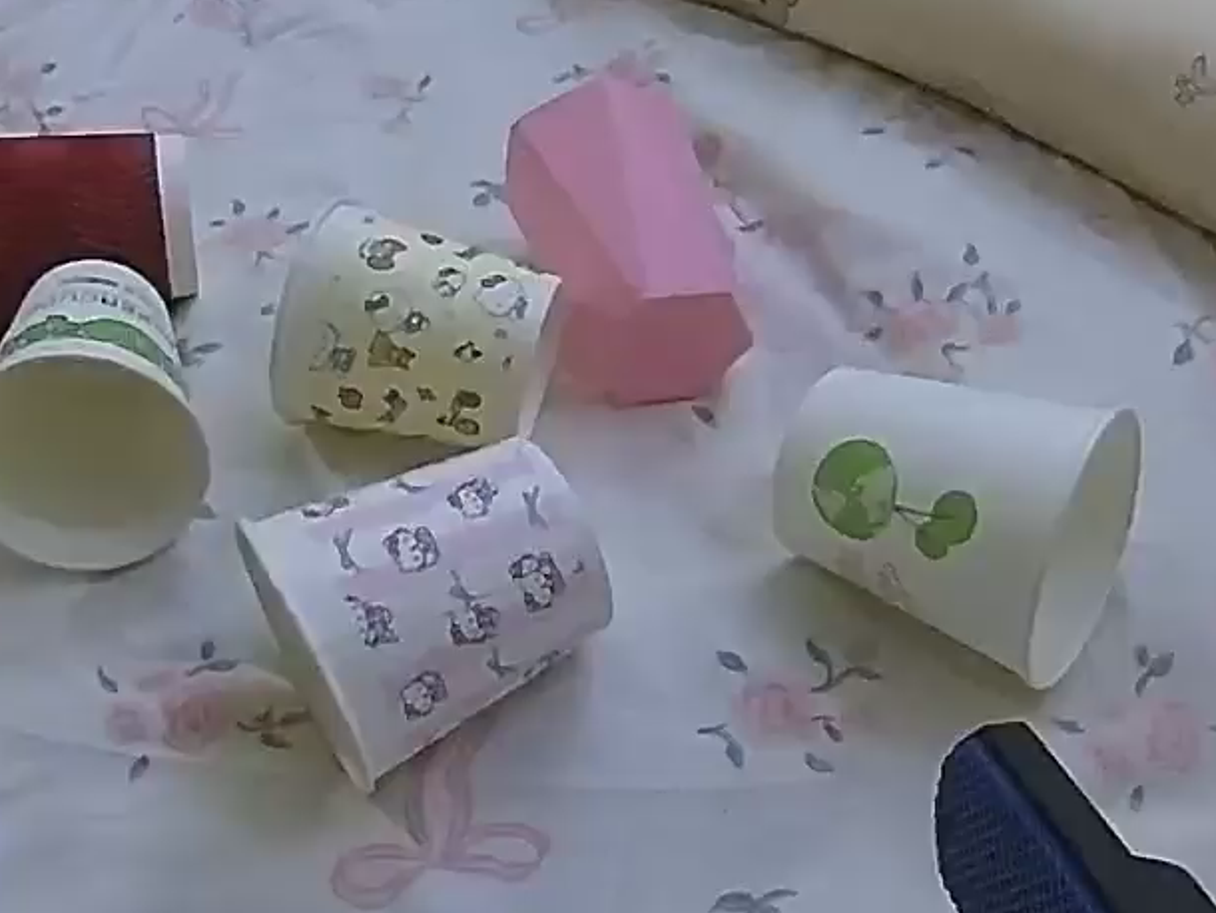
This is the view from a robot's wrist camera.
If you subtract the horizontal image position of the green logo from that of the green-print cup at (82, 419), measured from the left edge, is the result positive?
no

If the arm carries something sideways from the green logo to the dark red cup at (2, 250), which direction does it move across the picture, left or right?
left

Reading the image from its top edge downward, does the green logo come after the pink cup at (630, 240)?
yes

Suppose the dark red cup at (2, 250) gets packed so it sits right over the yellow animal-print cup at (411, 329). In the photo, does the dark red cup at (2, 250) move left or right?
right

